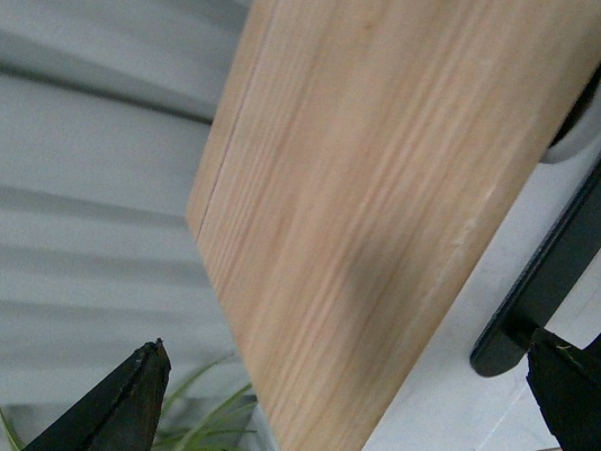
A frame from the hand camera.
From the lens, pixel (430, 434) is about 18 cm away.
From the lens, pixel (469, 6) is about 14 cm away.
From the lens, pixel (570, 361) is about 9 cm away.
From the lens, pixel (384, 63) is about 17 cm away.
